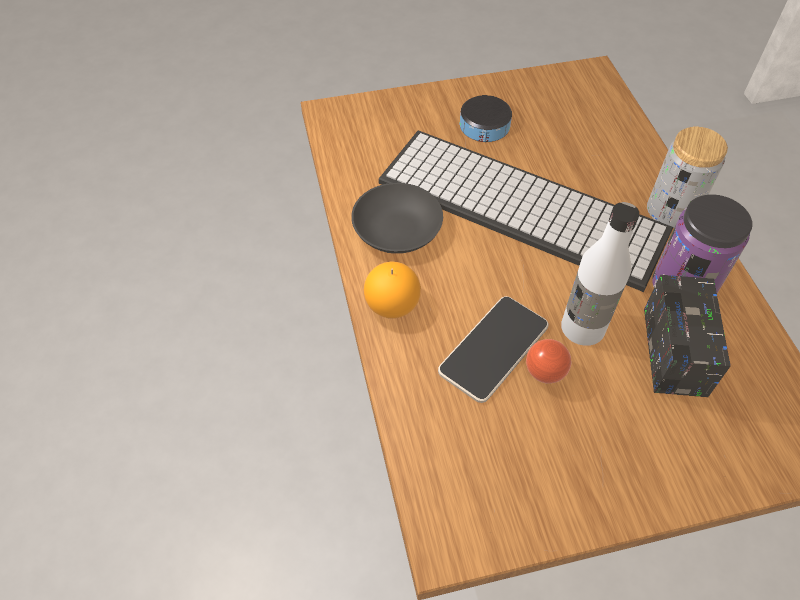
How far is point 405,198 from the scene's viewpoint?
1.119 metres

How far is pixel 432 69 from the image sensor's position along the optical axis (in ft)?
7.836

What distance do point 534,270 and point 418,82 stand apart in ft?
4.776

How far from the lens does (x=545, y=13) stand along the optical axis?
8.436ft

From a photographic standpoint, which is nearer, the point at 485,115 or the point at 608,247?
the point at 608,247

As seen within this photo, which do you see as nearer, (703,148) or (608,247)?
(608,247)

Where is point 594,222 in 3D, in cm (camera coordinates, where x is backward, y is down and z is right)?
(-108.8, -11.5, 28.9)

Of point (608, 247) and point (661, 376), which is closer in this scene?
point (608, 247)

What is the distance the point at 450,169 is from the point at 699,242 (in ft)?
1.318

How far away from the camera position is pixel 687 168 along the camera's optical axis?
100.6 centimetres

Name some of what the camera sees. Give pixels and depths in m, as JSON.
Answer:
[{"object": "bowl", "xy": [397, 217], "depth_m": 1.111}, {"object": "can", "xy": [485, 118], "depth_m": 1.196}]

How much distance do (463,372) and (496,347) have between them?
60 mm

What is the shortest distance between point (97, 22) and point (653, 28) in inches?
75.73

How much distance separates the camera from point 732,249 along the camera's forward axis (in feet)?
2.988

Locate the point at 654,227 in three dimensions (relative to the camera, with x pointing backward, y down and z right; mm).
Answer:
(-1083, -107, 377)

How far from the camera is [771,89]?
2.251 m

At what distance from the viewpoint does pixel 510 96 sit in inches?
50.49

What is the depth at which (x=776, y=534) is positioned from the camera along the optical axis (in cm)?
150.3
